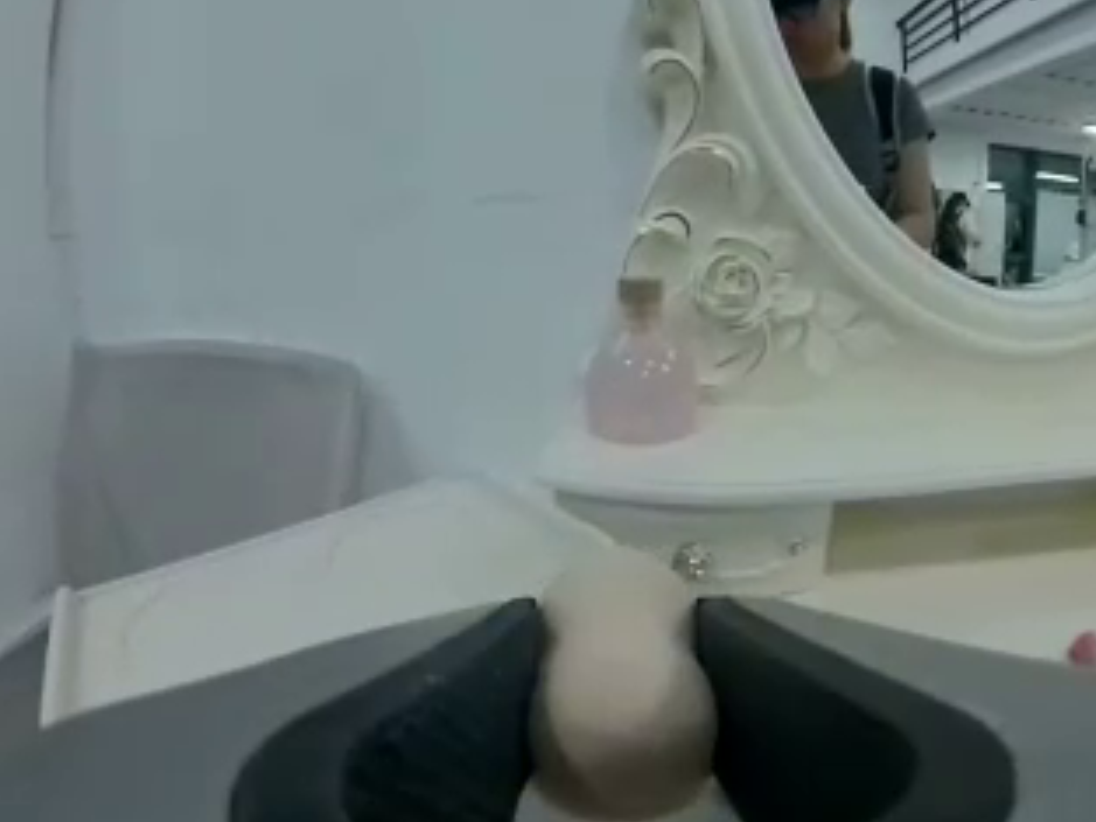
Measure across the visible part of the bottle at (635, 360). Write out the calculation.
True span ≈ 6.5 cm
Endpoints: (593, 360), (691, 360)
Span in pixels = 691 - 593 = 98 px
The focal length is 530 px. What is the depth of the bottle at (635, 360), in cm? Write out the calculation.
Depth = focal length * true span / span in pixels = 530 * 6.5 / 98 = 35.2 cm
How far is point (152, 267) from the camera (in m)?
0.480
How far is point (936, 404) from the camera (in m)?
0.382
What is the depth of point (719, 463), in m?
0.307
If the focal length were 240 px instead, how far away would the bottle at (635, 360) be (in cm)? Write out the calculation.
Depth = focal length * true span / span in pixels = 240 * 6.5 / 98 = 15.9 cm
